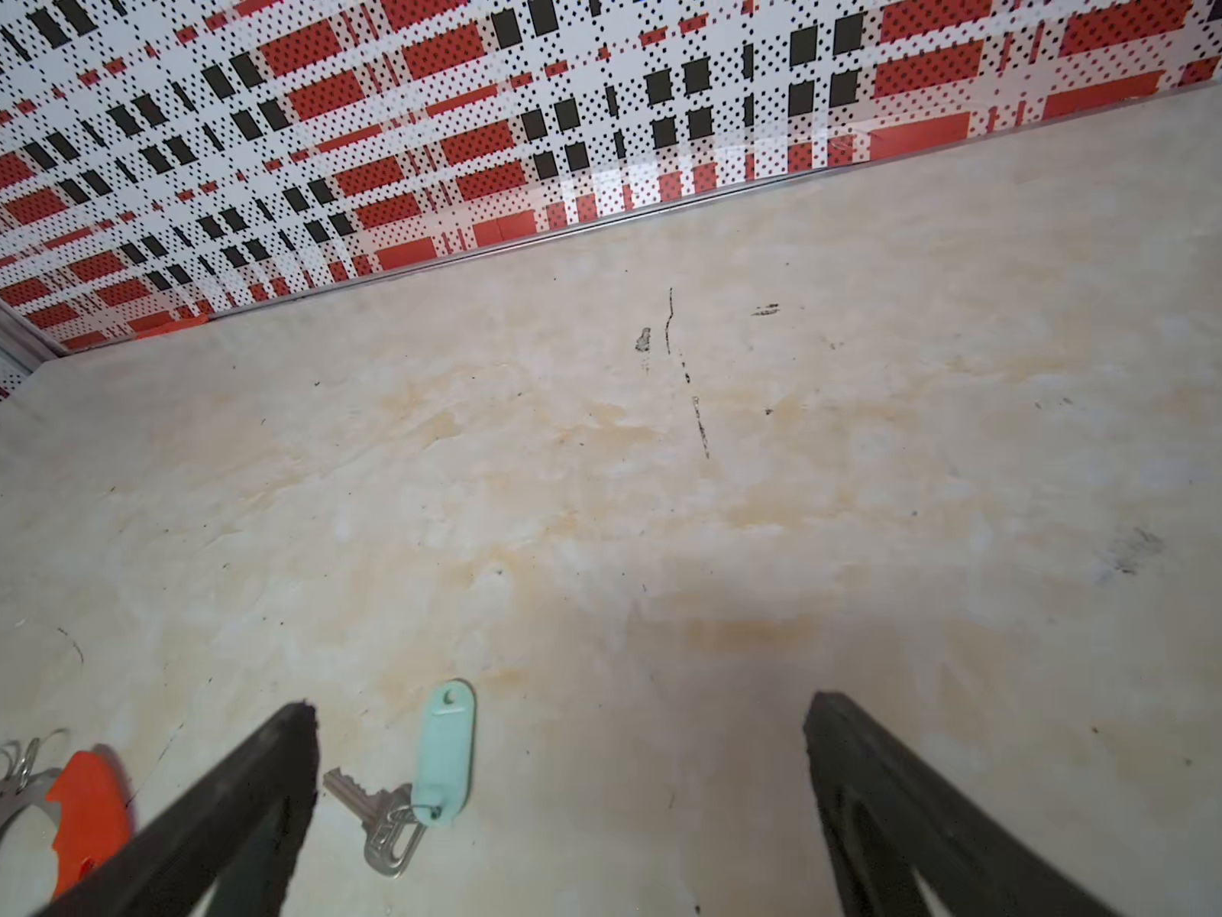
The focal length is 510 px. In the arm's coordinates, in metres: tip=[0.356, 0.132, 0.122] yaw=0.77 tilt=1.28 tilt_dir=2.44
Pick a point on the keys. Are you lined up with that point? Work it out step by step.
Keys: at (380, 818)
Spot straight below the gripper: (656, 860)
Error right in the picture ≈ -0.105 m
Error up in the picture ≈ 0.017 m
Picture right, in the arm's axes = (cos(yaw), sin(yaw)) = (cos(0.77), sin(0.77)) = (0.718, 0.696)
Picture up, in the arm's axes = (-sin(yaw), cos(yaw)) = (-0.696, 0.718)
Move = error right × picture right + error up × picture up = -0.105 × (0.718, 0.696) + 0.017 × (-0.696, 0.718) = (-0.087, -0.061) m
Target = tip + move = (0.356, 0.132) + (-0.087, -0.061) = (0.269, 0.071) m
Distance to move = √((-0.087)² + (-0.061)²) = 0.106 m
Lined up (within 0.02 m)? 0.106 ≥ 0.02, so no
